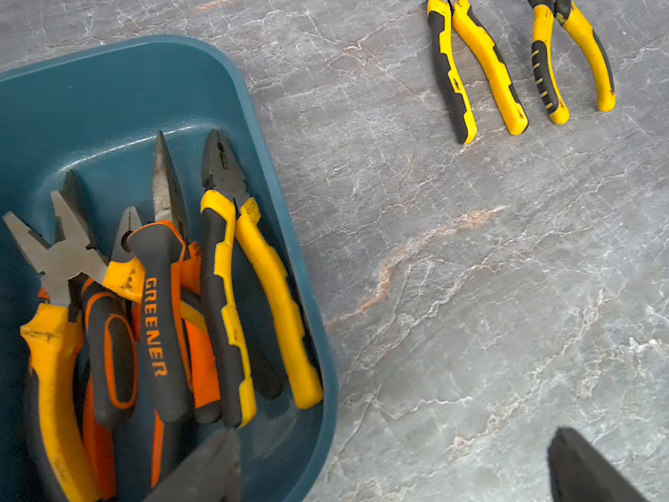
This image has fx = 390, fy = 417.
Holding the camera still, in which sideways direction must the storage box at (24, 146) be moved to be centred in the image?
right
Which way along the image's horizontal axis does the storage box at (24, 146) need to go to meet the held pliers at (588, 44)? Reply with left or right.
right
which way does the storage box at (24, 146) move in the image to get to the held pliers at (588, 44), up or down?
up
